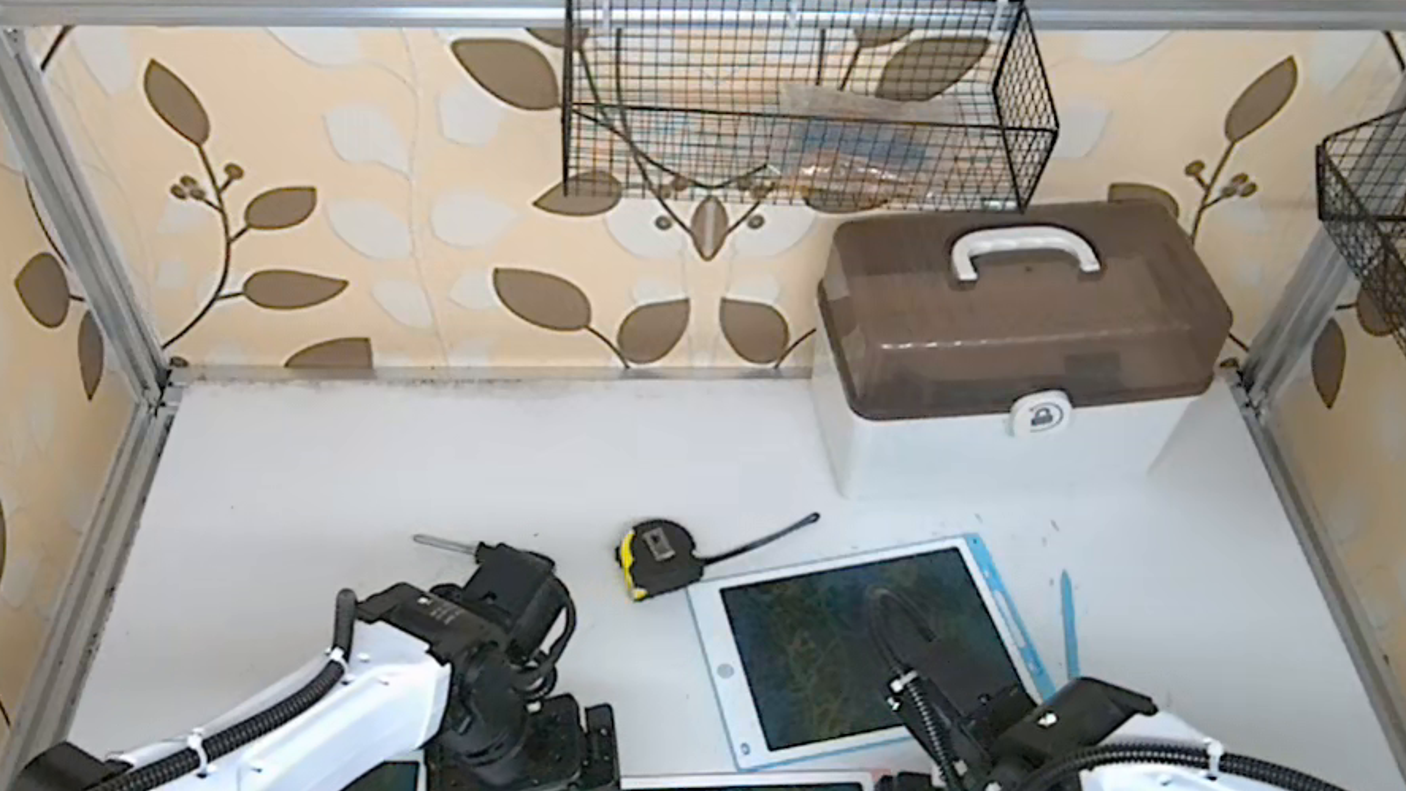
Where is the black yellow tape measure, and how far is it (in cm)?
(653, 558), 104.7 cm
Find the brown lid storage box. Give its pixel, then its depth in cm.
(962, 366), 108.8 cm
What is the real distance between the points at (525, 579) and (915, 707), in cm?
25.0
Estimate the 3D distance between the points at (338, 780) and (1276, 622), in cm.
86.3
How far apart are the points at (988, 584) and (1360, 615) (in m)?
0.370
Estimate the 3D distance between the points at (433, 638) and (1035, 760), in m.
0.328
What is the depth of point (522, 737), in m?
0.757
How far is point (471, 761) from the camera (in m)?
0.748
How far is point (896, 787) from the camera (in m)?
0.800
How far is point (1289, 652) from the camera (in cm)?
102.3
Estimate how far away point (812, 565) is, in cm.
108.2
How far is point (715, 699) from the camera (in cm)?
99.3
